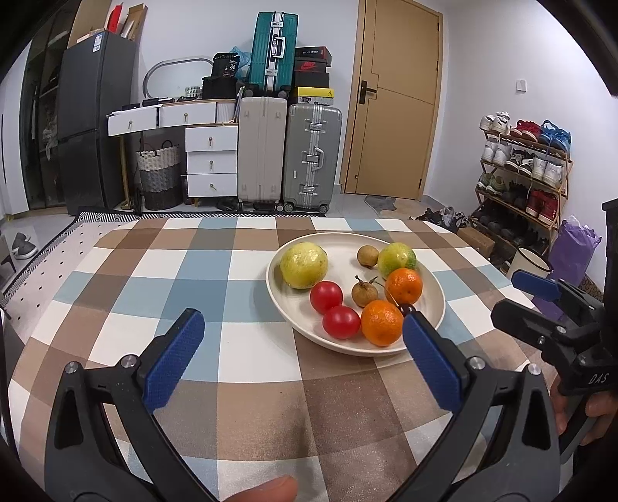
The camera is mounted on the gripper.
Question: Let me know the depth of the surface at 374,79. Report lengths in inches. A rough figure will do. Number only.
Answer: 65

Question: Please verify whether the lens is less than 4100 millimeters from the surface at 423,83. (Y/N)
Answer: Y

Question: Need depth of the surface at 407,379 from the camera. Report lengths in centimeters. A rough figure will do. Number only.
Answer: 16

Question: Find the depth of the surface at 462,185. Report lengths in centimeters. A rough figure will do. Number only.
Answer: 173

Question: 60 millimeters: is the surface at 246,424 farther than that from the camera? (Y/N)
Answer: Y

